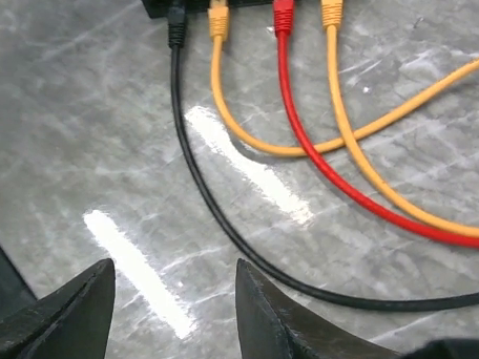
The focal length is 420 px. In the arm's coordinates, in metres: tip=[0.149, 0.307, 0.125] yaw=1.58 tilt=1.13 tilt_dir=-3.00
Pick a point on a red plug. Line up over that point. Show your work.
Red plug: at (283, 2)
Spot straight below the gripper: (232, 292)
Error right in the image: about 0.042 m
Error up in the image: about 0.184 m
Image right, in the arm's axes = (cos(yaw), sin(yaw)) = (cos(1.58), sin(1.58)) = (-0.009, 1.000)
Image up, in the arm's axes = (-sin(yaw), cos(yaw)) = (-1.000, -0.009)
Move = error right * image right + error up * image up = 0.042 * (-0.009, 1.000) + 0.184 * (-1.000, -0.009) = (-0.184, 0.040) m
New position = tip + move = (0.149, 0.307) + (-0.184, 0.040) = (-0.035, 0.347) m
Length of the move = sqrt((-0.184)^2 + 0.040^2) = 0.188 m
Already lined up (within 0.02 m)? 0.188 >= 0.02, so no
